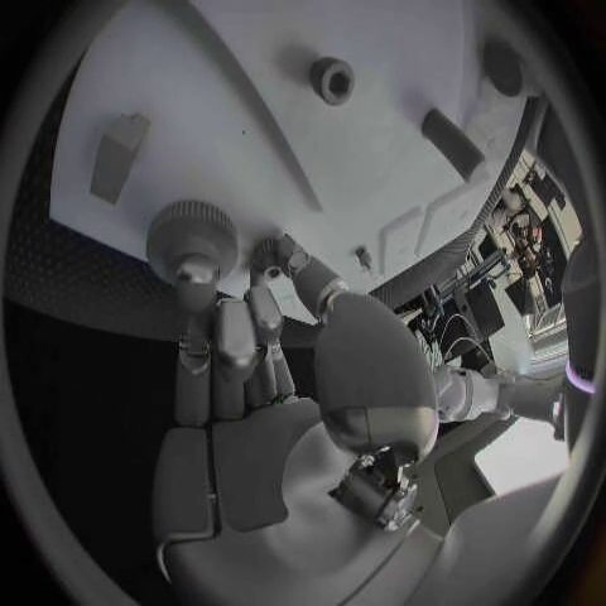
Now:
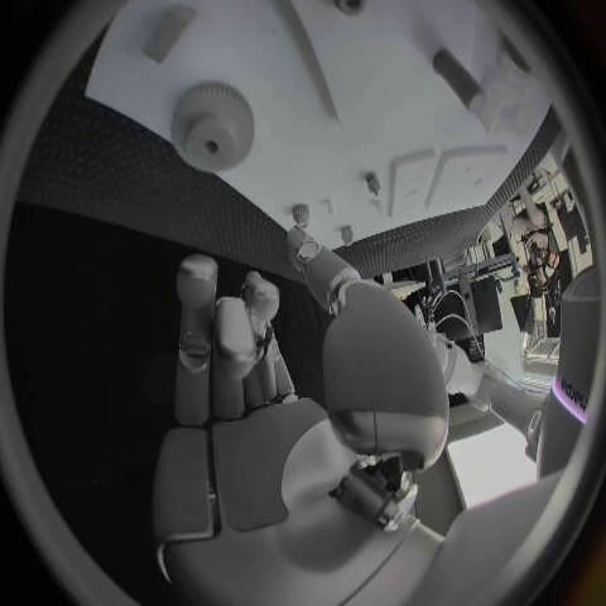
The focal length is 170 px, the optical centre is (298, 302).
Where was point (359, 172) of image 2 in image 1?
[349, 249]
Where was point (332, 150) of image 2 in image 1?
[320, 240]
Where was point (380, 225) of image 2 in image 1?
[374, 283]
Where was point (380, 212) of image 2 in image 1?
[373, 275]
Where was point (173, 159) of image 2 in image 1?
[157, 275]
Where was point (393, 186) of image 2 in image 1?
[383, 250]
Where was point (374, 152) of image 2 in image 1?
[362, 228]
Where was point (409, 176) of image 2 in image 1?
[399, 238]
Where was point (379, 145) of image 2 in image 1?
[367, 221]
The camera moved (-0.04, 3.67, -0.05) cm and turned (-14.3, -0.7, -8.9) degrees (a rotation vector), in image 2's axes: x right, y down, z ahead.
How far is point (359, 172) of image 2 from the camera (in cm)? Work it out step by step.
Match in image 1: (349, 249)
Lens distortion: too large to triangulate
Estimated depth ~ 15.8 cm
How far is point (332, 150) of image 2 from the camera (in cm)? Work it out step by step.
Match in image 1: (320, 240)
Lens distortion: too large to triangulate
Estimated depth ~ 13.1 cm
